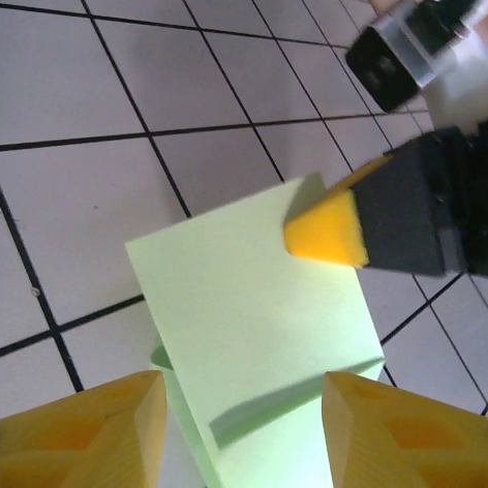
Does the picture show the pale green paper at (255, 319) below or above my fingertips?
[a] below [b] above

b

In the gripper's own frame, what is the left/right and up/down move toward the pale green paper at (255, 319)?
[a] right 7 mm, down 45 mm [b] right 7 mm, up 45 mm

a

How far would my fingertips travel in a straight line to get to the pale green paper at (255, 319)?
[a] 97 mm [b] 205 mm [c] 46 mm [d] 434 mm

a

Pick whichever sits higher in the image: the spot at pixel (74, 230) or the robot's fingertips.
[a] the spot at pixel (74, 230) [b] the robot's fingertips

a

